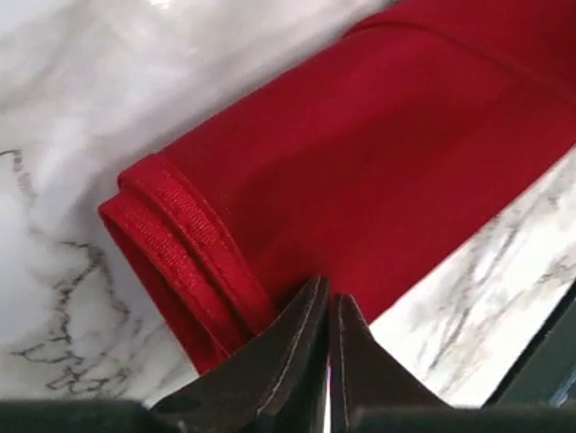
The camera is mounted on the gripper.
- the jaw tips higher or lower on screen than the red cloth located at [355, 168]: lower
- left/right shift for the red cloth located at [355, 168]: right: 8 millimetres
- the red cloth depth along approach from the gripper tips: 37 millimetres
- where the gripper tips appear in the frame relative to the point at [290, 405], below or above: above
